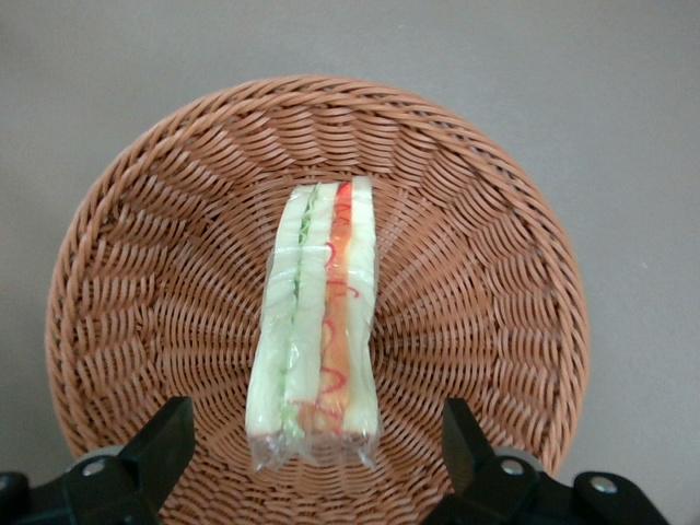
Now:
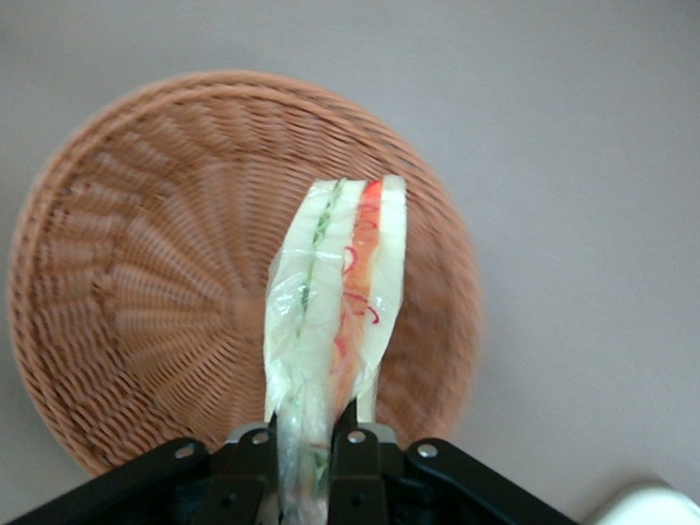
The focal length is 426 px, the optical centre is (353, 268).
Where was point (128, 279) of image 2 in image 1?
[174, 314]
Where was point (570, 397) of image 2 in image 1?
[668, 419]
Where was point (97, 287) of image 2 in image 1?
[141, 325]
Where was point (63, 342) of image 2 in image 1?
[108, 391]
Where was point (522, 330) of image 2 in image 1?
[612, 348]
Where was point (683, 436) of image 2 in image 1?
out of view
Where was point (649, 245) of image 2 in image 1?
out of view
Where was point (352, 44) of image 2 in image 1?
[417, 44]
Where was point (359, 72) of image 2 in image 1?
[425, 75]
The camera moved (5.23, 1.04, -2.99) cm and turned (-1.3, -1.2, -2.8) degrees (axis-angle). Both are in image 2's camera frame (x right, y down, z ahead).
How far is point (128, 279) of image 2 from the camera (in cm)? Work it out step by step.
In image 1: (174, 314)
Lens distortion: small
Corrected for the turn = (174, 314) rotated by (1.3, 1.2, 2.8) degrees = (183, 295)
Shift in x = 183 - 128 = 55 px
Pixels from centre = 183 - 353 = -170 px
Depth = (focal length * move right - pixels from centre * move ahead) / shift = (426 * 5.23 - (-170) * (-2.99)) / 55 = (2227.98 - 508.3) / 55 = 1719.68 / 55 = 31.3 cm
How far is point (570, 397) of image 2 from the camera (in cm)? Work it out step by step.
In image 1: (668, 419)
Lens distortion: small
Corrected for the turn = (668, 419) rotated by (1.3, 1.2, 2.8) degrees = (672, 426)
Shift in x = 672 - 570 = 102 px
Pixels from centre = 672 - 353 = 319 px
Depth = (focal length * move right - pixels from centre * move ahead) / shift = (426 * 5.23 - 319 * (-2.99)) / 102 = (2227.98 - (-953.81)) / 102 = 3181.79 / 102 = 31.2 cm
